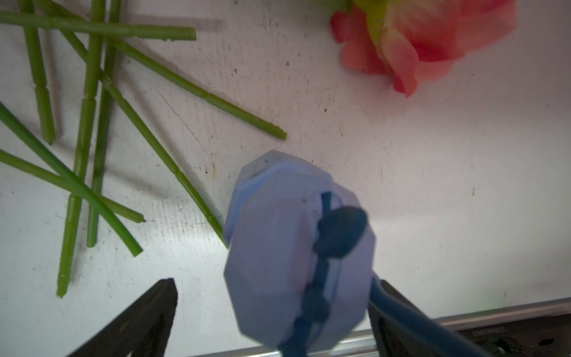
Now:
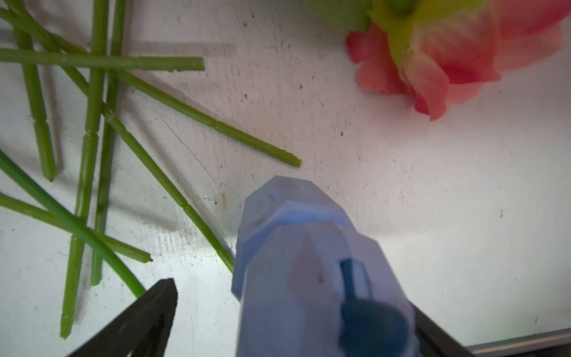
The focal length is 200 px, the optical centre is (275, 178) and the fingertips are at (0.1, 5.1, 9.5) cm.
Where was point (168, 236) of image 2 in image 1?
[161, 203]
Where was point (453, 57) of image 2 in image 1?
[422, 34]
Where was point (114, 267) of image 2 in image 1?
[110, 223]
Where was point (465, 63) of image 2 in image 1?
[432, 40]
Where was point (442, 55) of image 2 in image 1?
[412, 31]
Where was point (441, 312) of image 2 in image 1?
[417, 284]
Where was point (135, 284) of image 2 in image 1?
[131, 241]
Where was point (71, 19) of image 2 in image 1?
out of view
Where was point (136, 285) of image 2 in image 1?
[132, 242]
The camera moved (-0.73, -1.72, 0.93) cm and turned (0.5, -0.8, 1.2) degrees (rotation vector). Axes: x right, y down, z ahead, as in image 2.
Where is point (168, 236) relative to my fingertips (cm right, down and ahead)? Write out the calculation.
Match in image 1: (161, 203)
Lens distortion: small
Without the rotation = (161, 203) rotated by (-0.5, 0.8, -1.2) degrees = (165, 207)
Disparity in y = 207 - 236 = -29 px
Pixels from centre = 207 - 178 = 29 px
Depth = (focal length * move down - pixels from centre * move ahead) / disparity = (200 * (-1.72) - 29 * 0.93) / (-29) = (-344 - 26.97) / (-29) = -370.97 / (-29) = 12.8 cm
Right of the camera: about -6.8 cm
Down from the camera: about 3.5 cm
Offset = (right, down, depth) - fingertips = (-6.8, 3.5, 12.8) - (0.1, 5.1, 9.5) = (-6.9, -1.6, 3.3) cm
Would closing now pinch that exact spot? no
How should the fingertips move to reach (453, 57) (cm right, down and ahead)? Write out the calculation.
Match in image 1: (422, 34)
Lens distortion: small
Without the rotation = (422, 34) rotated by (-0.5, 0.8, -1.2) degrees = (422, 32)
Disparity in x = 422 - 453 = -31 px
Pixels from centre = 422 - 275 = 147 px
Depth = (focal length * move right - pixels from centre * move ahead) / disparity = (200 * (-0.73) - 147 * 0.93) / (-31) = (-146 - 136.71) / (-31) = -282.71 / (-31) = 9.1 cm
Right of the camera: about 8.2 cm
Down from the camera: about -5.1 cm
Offset = (right, down, depth) - fingertips = (8.2, -5.1, 9.1) - (0.1, 5.1, 9.5) = (8.1, -10.2, -0.4) cm
Would closing now pinch that exact spot? no
